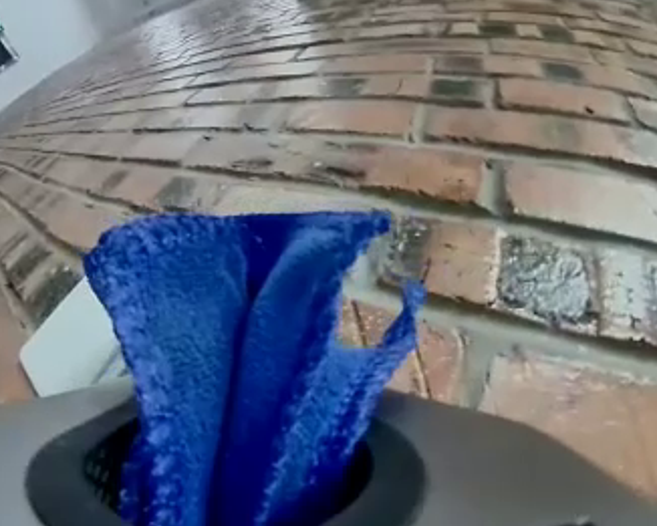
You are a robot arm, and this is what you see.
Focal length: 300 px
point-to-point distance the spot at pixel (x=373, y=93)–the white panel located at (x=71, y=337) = 309 millimeters.
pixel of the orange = No orange visible.
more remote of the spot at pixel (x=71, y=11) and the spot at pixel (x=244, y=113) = The spot at pixel (x=71, y=11).
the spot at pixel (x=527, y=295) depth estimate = 135 millimeters.
